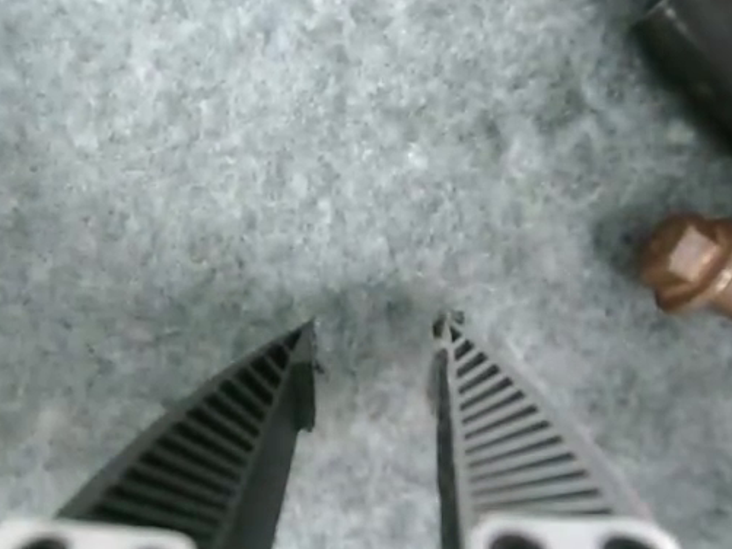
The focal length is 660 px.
the sleeve at x=723, y=50 distance to camera	4.9 inches
distant one of the spot at x=254, y=114, the spot at x=213, y=418	the spot at x=254, y=114
lens-to-spot at x=225, y=201 distance	5.6 inches
depth at the spot at x=136, y=47	5.7 inches
